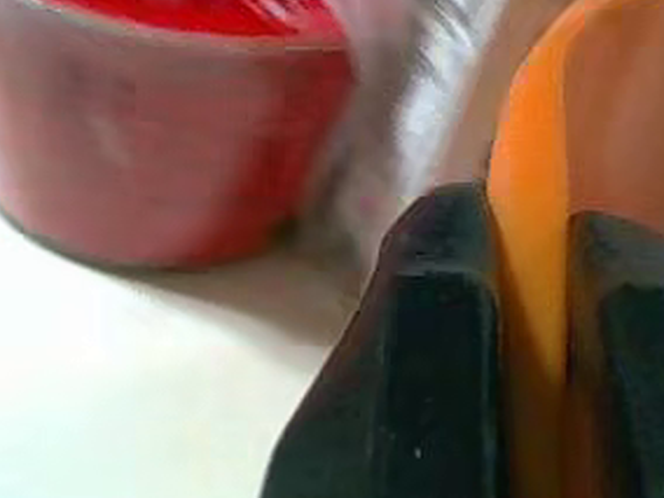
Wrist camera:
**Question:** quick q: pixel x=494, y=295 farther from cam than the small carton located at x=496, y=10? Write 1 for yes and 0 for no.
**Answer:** 0

